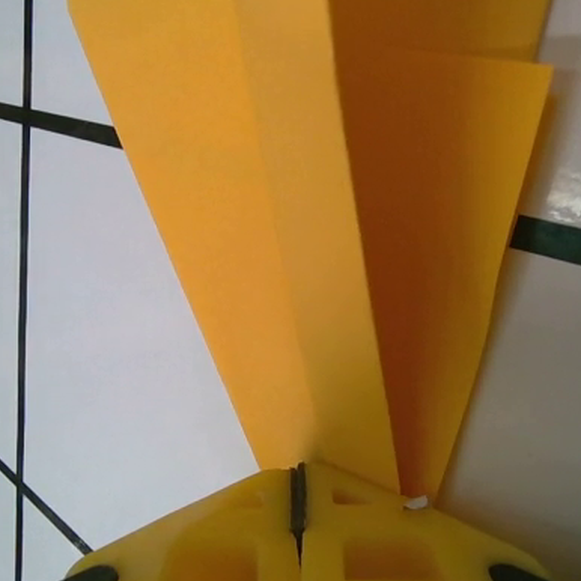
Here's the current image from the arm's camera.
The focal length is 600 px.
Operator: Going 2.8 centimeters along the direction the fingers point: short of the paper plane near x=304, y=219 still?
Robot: No.
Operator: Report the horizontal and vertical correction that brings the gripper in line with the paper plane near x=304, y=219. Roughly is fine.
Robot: Right 0 centimeters and up 4 centimeters.
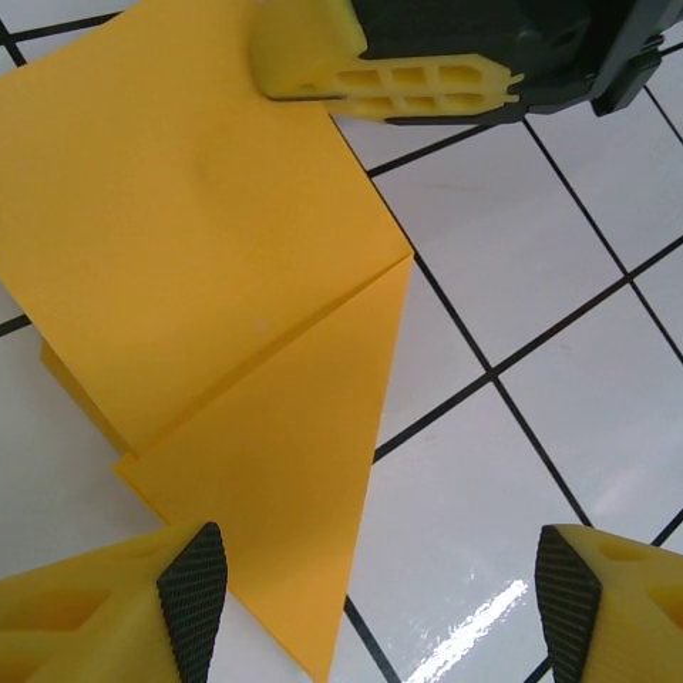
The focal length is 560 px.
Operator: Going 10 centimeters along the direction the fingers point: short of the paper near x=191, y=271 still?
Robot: No.
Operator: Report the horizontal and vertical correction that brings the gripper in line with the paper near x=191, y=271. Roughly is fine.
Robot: Left 5 centimeters and up 2 centimeters.
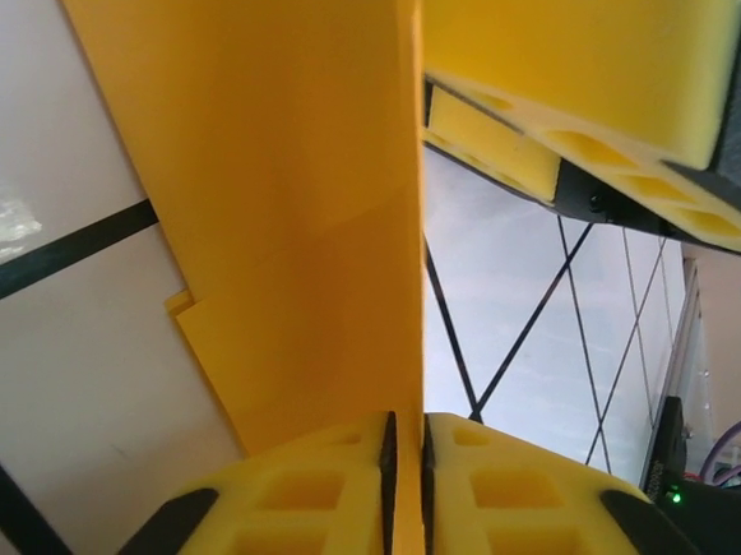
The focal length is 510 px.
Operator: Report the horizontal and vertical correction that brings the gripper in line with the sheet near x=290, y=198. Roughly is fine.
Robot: Left 2 centimeters and up 4 centimeters.
